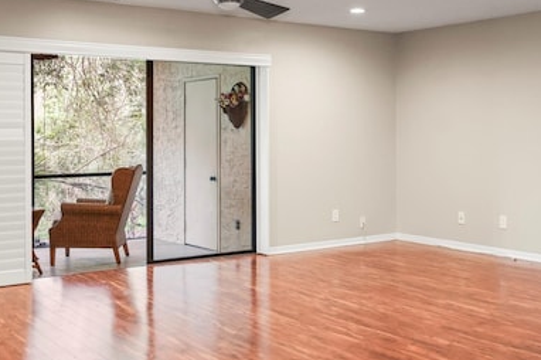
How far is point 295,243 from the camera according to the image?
25.0ft

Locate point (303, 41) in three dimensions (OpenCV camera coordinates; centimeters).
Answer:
(34, -143, 767)

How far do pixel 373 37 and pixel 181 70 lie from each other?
216cm

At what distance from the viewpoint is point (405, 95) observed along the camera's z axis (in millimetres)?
8380

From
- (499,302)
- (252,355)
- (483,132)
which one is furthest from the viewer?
(483,132)

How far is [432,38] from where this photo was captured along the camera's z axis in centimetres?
805

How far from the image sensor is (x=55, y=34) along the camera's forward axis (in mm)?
6106

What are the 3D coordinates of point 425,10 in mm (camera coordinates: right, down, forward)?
(1433, -1563, 6860)

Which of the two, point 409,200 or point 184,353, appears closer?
point 184,353

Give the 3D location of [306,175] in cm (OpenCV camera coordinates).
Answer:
(38, -5, 772)

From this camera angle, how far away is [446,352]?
398 cm

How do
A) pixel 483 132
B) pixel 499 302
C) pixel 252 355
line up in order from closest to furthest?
pixel 252 355 → pixel 499 302 → pixel 483 132

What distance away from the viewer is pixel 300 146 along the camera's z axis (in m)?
7.68

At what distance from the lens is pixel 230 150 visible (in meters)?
7.71

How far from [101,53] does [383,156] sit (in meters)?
3.52

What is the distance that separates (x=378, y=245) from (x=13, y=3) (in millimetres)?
4427

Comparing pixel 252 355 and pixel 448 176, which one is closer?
pixel 252 355

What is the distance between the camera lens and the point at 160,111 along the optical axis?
8314 millimetres

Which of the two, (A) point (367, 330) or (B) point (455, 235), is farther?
(B) point (455, 235)

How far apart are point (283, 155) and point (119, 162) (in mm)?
2449

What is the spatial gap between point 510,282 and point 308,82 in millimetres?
3011

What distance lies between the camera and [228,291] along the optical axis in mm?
5642

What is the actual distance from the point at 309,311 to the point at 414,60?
4.20 m
